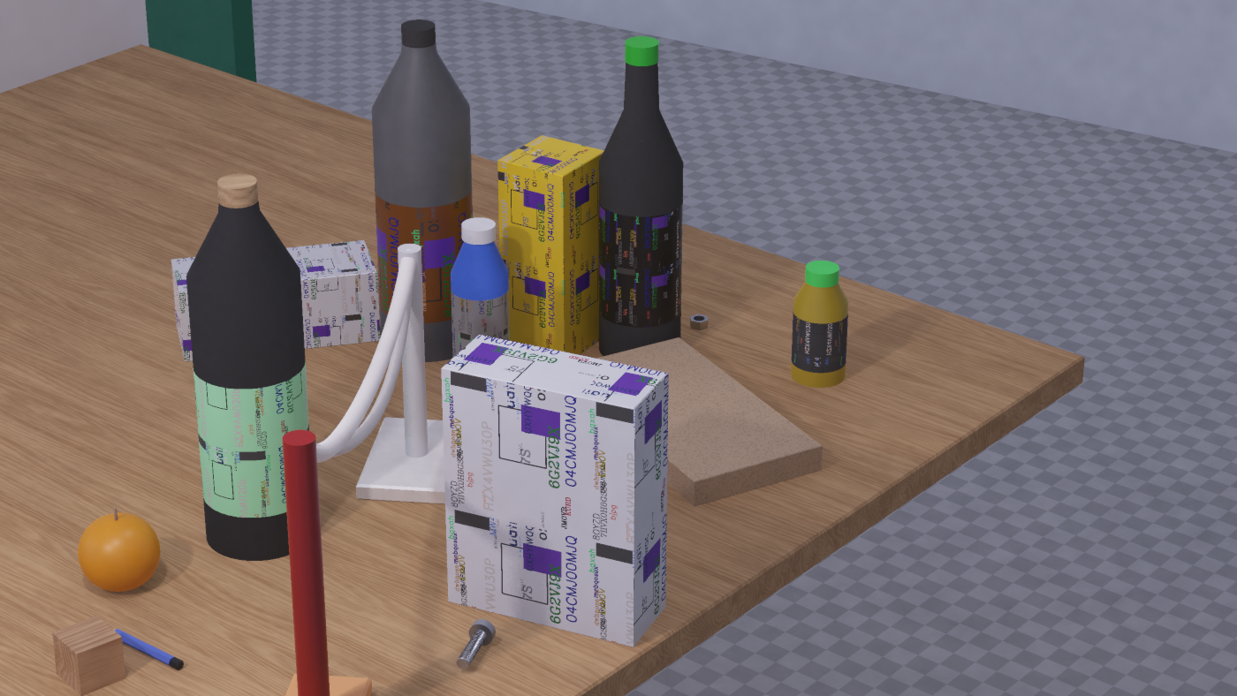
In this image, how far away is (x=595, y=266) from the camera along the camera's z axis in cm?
243.6

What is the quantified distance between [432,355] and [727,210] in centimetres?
234.7

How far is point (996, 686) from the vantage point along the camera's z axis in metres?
3.385

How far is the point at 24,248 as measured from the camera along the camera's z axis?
266.0 centimetres

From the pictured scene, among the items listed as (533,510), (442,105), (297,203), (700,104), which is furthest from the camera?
(700,104)

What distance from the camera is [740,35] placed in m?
5.448

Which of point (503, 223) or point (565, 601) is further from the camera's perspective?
point (503, 223)

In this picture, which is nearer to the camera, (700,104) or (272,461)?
(272,461)

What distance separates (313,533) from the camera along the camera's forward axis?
181.8cm

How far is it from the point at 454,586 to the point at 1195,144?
10.693 feet

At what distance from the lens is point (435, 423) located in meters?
2.299

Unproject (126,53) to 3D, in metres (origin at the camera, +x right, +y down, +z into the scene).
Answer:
(-0.587, -0.352, 3.164)

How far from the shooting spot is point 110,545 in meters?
2.046

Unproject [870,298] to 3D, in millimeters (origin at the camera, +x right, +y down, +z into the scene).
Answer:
(244, -47, 2561)

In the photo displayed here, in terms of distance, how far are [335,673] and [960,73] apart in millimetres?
3453

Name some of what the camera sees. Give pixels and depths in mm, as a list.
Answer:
- box (556, 487): 1977 mm
- bottle (640, 215): 2362 mm

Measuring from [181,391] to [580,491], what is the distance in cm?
55.6

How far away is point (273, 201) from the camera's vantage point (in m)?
2.767
